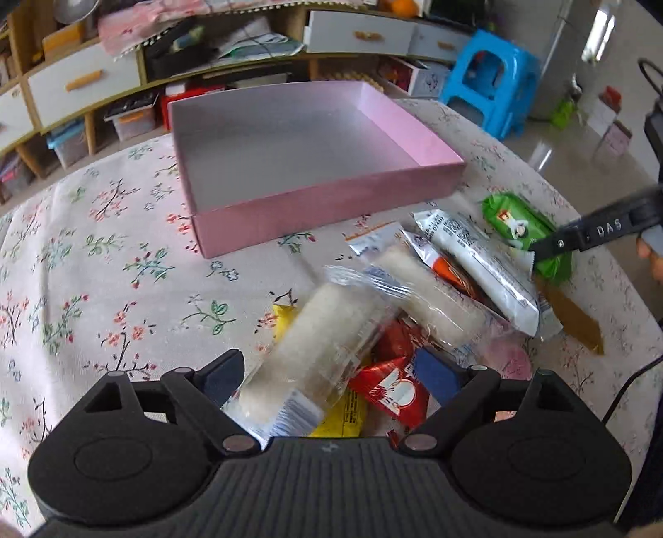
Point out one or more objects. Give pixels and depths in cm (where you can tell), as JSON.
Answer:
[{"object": "red packet", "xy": [389, 389], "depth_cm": 14.6}, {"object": "empty pink box", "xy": [289, 140], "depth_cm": 30.1}, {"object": "green packet", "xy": [517, 223], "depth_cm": 24.9}, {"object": "clear-wrapped rice cracker roll", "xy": [306, 360]}]

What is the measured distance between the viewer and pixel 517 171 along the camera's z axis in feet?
1.151

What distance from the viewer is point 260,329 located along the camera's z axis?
0.597 ft

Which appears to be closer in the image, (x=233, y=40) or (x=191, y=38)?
(x=191, y=38)

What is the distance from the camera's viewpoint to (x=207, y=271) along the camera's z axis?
199mm

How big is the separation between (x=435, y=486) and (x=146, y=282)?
8.13 inches

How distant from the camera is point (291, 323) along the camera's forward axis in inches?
6.04

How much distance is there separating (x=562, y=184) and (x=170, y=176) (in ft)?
4.962

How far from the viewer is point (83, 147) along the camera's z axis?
0.704 m

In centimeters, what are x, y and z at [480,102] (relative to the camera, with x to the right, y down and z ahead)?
(63.7, -75.7, 102.9)

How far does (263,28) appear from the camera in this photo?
735 mm

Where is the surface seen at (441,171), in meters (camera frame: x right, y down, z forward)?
(0.098, -0.096, 0.245)

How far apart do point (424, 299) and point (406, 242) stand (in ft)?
0.183

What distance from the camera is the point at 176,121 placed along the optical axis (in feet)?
0.840

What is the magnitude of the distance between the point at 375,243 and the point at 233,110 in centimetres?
21.9

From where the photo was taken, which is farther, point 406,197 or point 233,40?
point 233,40

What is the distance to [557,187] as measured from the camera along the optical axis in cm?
103.7

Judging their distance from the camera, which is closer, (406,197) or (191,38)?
(406,197)
